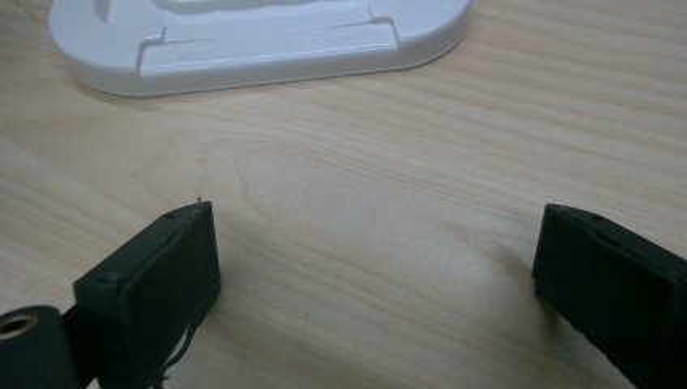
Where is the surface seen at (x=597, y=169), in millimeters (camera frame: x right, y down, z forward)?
(83, -8, 115)

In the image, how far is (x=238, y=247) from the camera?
10.3cm

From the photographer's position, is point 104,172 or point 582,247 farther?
point 104,172

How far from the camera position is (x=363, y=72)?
0.134m

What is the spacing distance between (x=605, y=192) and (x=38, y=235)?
0.574 ft

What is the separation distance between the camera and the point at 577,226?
72mm

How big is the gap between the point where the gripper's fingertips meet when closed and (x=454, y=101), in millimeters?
54

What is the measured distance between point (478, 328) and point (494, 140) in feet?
0.206

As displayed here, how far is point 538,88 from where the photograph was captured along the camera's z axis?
0.131 metres

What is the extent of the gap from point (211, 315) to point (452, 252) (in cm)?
6.9

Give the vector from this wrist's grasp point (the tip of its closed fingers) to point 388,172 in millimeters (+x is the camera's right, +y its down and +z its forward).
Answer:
(6, -14, 2)

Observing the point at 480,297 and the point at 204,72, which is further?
the point at 204,72

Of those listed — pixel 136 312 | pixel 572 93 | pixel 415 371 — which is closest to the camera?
pixel 136 312

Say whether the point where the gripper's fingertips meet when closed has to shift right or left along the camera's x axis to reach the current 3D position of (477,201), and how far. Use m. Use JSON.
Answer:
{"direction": "right", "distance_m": 0.033}

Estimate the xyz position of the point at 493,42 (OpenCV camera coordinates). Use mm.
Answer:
(61, -62, 143)

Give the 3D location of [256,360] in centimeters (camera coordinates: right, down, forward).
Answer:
(-2.2, 4.2, 8.9)

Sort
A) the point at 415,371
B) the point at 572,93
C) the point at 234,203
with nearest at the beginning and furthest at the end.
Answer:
the point at 415,371 → the point at 234,203 → the point at 572,93

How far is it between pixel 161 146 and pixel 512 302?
0.393 feet

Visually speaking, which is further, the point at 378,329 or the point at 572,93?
the point at 572,93

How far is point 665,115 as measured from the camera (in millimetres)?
125

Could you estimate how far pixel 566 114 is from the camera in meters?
0.125

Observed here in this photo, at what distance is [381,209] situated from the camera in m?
0.108

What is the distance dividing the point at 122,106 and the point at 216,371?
0.100 meters

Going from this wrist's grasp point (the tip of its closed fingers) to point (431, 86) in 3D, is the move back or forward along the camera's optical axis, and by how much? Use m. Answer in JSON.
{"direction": "forward", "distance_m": 0.019}

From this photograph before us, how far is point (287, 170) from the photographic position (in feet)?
0.377

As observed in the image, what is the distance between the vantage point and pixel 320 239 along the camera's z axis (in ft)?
0.341

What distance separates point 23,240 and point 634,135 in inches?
7.86
